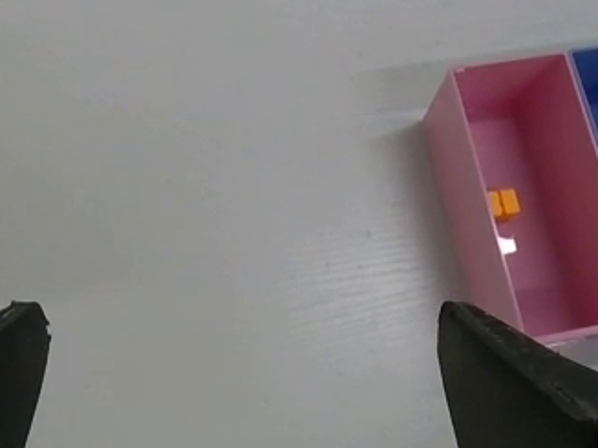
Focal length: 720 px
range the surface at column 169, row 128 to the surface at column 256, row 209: 81 mm.
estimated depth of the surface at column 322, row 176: 475 mm.
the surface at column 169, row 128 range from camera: 476 mm.
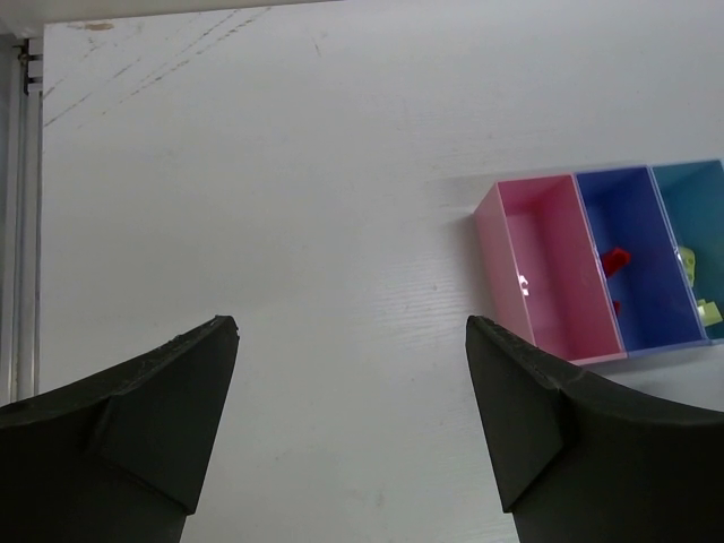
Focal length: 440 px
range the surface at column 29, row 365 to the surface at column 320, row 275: 275 mm.
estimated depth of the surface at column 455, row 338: 422 mm.
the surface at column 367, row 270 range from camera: 434 mm.
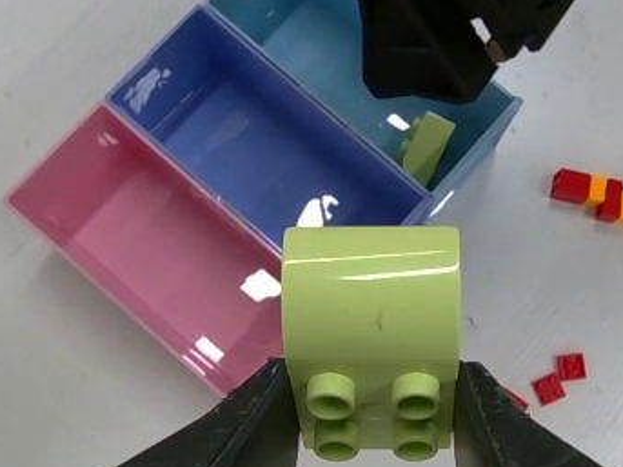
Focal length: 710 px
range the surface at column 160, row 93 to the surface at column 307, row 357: 333 mm.
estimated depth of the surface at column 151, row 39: 481 mm.
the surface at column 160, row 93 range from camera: 433 mm.
